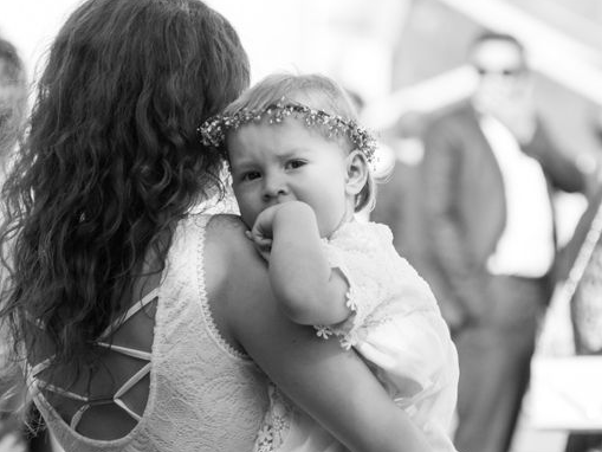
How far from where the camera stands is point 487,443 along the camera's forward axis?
504cm

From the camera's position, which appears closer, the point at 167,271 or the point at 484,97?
the point at 167,271

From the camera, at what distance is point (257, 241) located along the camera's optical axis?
1470mm

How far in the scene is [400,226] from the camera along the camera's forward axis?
506 centimetres

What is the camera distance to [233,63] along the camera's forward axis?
159 cm

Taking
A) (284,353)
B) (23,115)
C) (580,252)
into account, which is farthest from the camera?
(580,252)

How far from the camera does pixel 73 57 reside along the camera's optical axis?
61.8 inches

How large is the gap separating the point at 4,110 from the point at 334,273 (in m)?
0.72

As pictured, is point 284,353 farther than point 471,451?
No

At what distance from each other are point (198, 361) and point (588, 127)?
3.94 metres

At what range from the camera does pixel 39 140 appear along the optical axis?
1604mm

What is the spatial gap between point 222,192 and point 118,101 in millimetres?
205

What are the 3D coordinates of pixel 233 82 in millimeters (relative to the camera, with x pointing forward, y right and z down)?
(1598, -88, -188)

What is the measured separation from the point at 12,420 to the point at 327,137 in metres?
1.46

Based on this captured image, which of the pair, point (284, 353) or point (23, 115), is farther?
point (23, 115)

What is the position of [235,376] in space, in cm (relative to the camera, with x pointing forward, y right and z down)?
(148, -8, 18)

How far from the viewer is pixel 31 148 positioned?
1627 millimetres

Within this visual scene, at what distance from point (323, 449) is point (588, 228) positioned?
3.73 metres

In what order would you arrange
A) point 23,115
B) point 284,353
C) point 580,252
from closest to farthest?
1. point 284,353
2. point 23,115
3. point 580,252

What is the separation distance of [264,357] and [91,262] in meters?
0.26

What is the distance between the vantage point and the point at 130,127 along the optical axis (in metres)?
1.54

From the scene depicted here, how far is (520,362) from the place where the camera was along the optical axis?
200 inches

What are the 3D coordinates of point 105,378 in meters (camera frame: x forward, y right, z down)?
(1.54, -0.24, 0.19)
